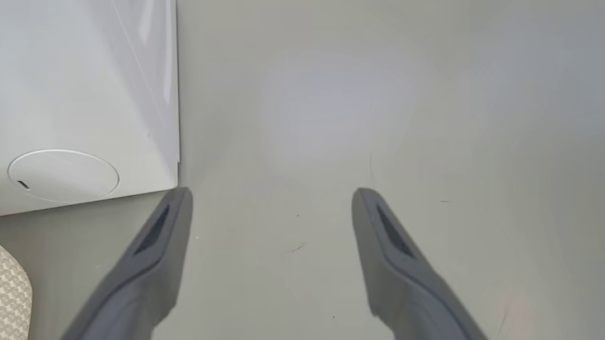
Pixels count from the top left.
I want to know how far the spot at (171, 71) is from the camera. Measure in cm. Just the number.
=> 52.0
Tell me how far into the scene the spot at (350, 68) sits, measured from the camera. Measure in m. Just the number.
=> 0.598
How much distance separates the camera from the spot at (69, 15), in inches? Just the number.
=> 10.1
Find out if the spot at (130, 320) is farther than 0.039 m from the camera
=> yes
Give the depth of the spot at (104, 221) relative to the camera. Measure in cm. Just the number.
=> 47.6
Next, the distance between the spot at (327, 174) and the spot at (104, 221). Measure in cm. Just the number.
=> 28.0
